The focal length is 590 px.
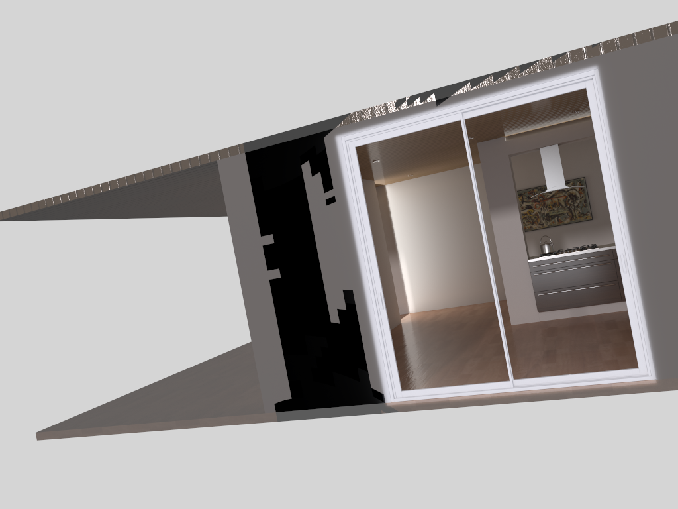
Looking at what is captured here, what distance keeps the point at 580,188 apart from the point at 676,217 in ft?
21.0

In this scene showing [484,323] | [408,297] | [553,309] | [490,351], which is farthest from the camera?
[408,297]

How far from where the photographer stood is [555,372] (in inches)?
222

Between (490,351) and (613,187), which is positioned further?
(490,351)

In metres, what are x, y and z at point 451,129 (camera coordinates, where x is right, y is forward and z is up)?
(1.34, 6.99, 1.49)

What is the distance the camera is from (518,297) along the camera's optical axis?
850 cm

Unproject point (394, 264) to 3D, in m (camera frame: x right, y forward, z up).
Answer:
(1.16, 12.18, -0.21)

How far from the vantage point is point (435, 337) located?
8.78 m

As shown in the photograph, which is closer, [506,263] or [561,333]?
[561,333]

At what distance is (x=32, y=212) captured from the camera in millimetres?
7224

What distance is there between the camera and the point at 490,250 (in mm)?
11469

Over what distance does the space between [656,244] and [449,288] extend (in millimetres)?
7108

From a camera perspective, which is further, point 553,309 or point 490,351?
point 553,309

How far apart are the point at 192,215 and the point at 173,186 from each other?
3.66 meters

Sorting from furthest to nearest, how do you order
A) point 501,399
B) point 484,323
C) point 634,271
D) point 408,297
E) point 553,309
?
point 408,297
point 484,323
point 553,309
point 501,399
point 634,271

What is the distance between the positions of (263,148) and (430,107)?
174 cm

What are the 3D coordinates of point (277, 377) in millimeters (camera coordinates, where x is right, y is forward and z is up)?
(-635, 6090, -1274)

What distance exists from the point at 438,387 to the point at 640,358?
1.74m

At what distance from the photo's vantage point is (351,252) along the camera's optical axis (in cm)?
570

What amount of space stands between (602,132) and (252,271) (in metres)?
3.53

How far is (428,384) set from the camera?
6.07 metres

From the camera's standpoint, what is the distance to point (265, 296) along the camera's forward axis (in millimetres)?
6074

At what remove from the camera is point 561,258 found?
818 cm
